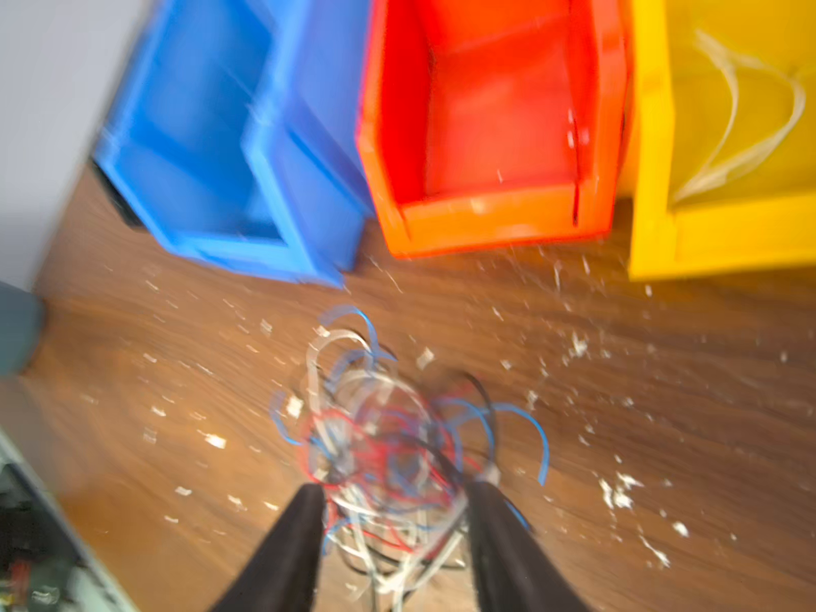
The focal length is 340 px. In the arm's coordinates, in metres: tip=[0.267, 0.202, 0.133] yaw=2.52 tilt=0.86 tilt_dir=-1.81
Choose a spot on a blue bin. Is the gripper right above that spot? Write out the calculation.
Blue bin: pixel (228, 156)
Where the gripper would land: (464, 465)
Offset right in the picture ≈ -0.186 m
Offset up in the picture ≈ 0.234 m
Picture right, in the arm's axes = (cos(yaw), sin(yaw)) = (cos(2.52), sin(2.52)) = (-0.813, 0.582)
Picture up, in the arm's axes = (-sin(yaw), cos(yaw)) = (-0.582, -0.813)
Move = offset right × picture right + offset up × picture up = -0.186 × (-0.813, 0.582) + 0.234 × (-0.582, -0.813) = (0.015, -0.298) m
New position = tip + move = (0.267, 0.202) + (0.015, -0.298) = (0.282, -0.096) m
Length of the move = √(0.015² + (-0.298)²) = 0.298 m
Lined up (within 0.02 m)? 0.298 ≥ 0.02, so no
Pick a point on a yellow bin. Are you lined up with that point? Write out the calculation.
Yellow bin: pixel (744, 69)
Where the gripper would land: (464, 465)
Offset right in the picture ≈ 0.171 m
Offset up in the picture ≈ 0.200 m
Picture right, in the arm's axes = (cos(yaw), sin(yaw)) = (cos(2.52), sin(2.52)) = (-0.813, 0.582)
Picture up, in the arm's axes = (-sin(yaw), cos(yaw)) = (-0.582, -0.813)
Move = offset right × picture right + offset up × picture up = 0.171 × (-0.813, 0.582) + 0.200 × (-0.582, -0.813) = (-0.255, -0.063) m
New position = tip + move = (0.267, 0.202) + (-0.255, -0.063) = (0.012, 0.139) m
Length of the move = √((-0.255)² + (-0.063)²) = 0.263 m
Lined up (within 0.02 m)? 0.263 ≥ 0.02, so no
